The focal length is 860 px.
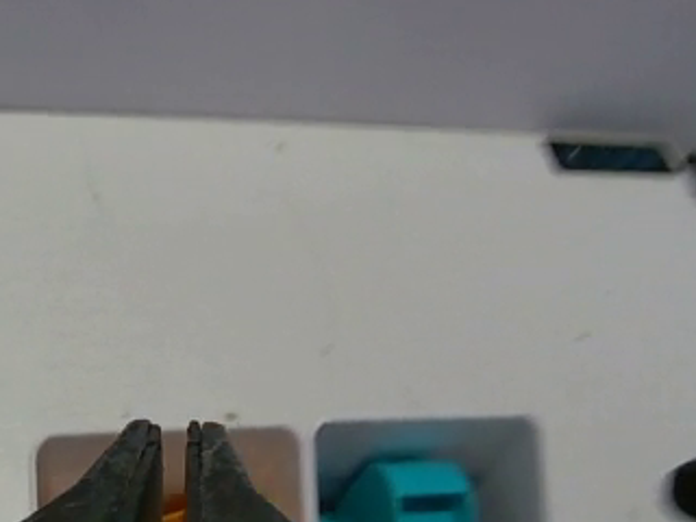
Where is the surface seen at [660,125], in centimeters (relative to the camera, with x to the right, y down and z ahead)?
(23.2, -10.0, 70.2)

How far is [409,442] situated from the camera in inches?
13.16

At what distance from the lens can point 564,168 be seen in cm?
65.6

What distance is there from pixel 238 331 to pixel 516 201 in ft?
0.779

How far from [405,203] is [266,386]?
17.8 centimetres

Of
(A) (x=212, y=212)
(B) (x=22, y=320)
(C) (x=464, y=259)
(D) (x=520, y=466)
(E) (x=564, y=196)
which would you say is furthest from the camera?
(E) (x=564, y=196)

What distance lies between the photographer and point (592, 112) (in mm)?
669

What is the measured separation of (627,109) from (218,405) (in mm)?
400

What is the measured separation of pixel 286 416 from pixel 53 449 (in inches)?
7.84

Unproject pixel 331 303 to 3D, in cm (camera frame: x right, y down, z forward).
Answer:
(-1.0, 2.5, 51.2)

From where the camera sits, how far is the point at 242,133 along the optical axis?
57.2 cm

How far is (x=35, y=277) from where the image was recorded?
455mm

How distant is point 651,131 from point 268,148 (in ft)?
1.026

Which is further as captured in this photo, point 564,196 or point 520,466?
point 564,196

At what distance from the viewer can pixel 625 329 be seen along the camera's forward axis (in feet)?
1.898

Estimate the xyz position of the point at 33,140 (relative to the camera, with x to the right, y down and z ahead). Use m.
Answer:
(-0.193, -0.075, 0.511)

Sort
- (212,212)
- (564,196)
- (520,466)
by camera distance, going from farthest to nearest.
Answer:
(564,196), (212,212), (520,466)

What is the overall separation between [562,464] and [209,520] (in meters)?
0.437

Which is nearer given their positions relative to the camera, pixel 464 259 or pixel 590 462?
pixel 590 462

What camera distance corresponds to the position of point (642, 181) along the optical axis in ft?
2.214

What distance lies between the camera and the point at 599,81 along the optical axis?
25.32 inches

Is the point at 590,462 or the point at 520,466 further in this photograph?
the point at 590,462

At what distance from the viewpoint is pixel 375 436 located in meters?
0.325
